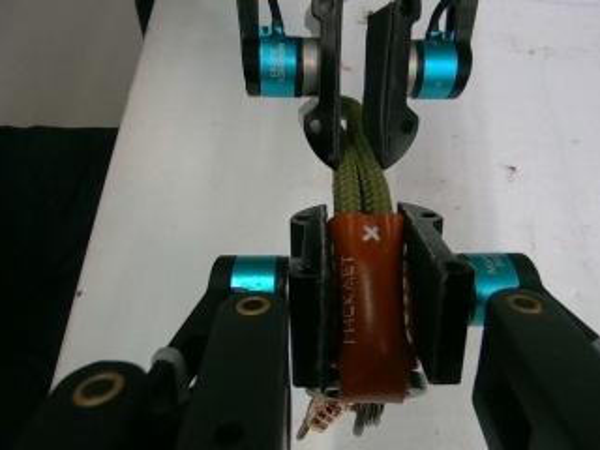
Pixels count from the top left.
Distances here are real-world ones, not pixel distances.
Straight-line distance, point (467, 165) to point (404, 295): 8 in.
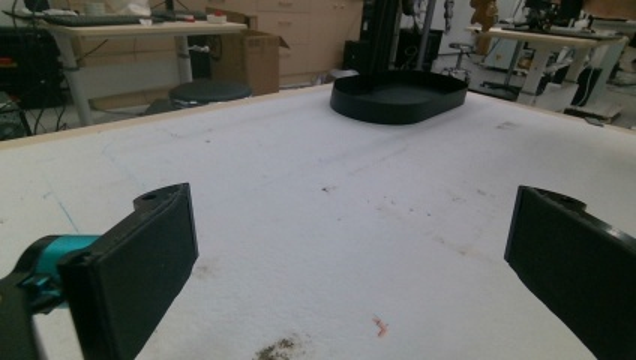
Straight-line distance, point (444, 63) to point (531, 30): 93 in.
